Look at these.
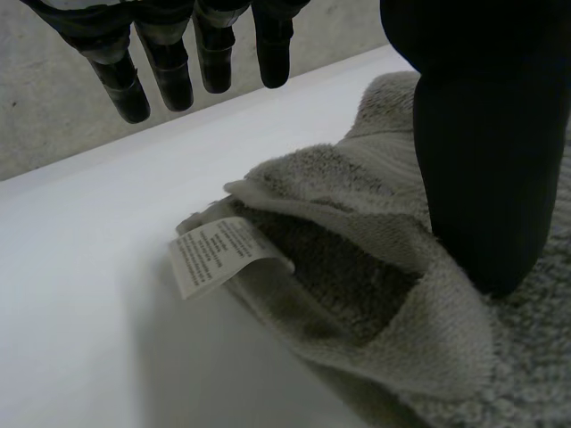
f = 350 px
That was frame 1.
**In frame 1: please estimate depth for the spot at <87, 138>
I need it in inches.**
approximately 23 inches

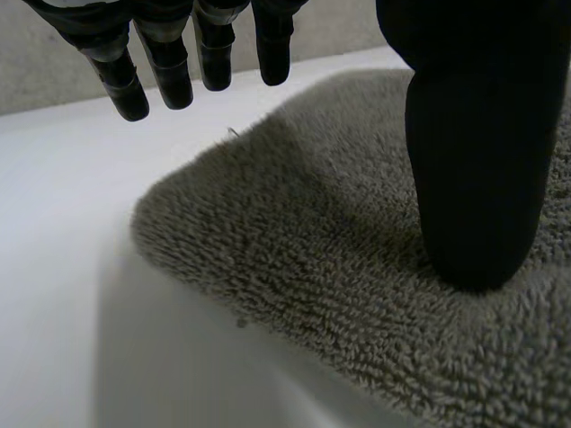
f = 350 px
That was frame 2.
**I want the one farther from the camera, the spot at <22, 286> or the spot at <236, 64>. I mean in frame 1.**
the spot at <236, 64>

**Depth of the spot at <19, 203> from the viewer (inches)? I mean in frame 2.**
approximately 15 inches

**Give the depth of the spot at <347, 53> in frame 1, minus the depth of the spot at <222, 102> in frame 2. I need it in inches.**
9 inches

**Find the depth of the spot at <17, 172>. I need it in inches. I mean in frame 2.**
approximately 17 inches

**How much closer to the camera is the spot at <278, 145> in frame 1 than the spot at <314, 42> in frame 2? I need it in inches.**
9 inches

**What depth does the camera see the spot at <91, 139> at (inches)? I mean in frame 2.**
approximately 20 inches

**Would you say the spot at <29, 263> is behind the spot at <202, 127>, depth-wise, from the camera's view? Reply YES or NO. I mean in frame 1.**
NO

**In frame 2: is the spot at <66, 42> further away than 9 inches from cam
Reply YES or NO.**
YES

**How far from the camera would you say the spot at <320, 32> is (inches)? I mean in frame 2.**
approximately 29 inches

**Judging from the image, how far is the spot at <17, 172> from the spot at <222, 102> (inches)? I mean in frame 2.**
approximately 12 inches

